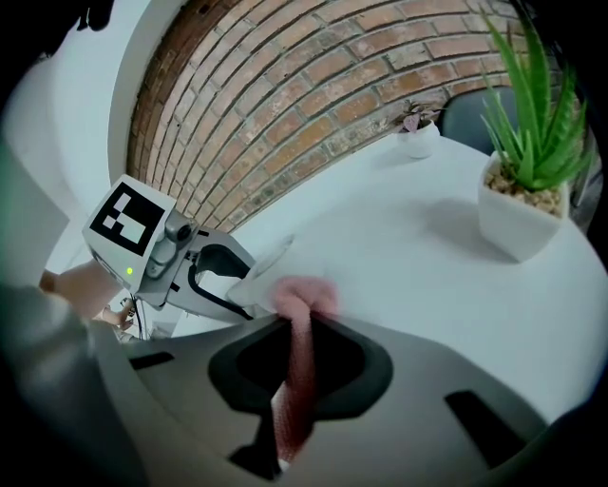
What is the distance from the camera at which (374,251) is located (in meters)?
0.12

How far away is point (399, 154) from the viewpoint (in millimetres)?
195

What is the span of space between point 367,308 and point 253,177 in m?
0.47

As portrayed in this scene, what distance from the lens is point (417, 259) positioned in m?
0.09

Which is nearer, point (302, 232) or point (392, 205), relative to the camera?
point (392, 205)

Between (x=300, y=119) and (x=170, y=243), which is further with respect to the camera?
(x=300, y=119)

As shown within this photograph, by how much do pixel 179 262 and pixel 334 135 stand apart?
402 mm

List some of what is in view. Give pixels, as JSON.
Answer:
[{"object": "pink cloth", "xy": [295, 365]}]

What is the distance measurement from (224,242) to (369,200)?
0.19 m

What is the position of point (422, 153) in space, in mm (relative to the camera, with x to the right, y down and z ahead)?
(160, -118, 144)

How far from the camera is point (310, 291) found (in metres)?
0.11

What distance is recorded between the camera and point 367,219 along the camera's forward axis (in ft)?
0.50

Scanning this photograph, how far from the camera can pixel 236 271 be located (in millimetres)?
185

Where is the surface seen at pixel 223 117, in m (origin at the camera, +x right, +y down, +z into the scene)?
(-0.226, -0.347, 0.297)

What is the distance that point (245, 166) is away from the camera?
15.94 inches

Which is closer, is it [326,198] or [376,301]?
[376,301]

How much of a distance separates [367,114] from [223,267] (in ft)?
1.42

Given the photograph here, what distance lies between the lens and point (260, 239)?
0.33 metres
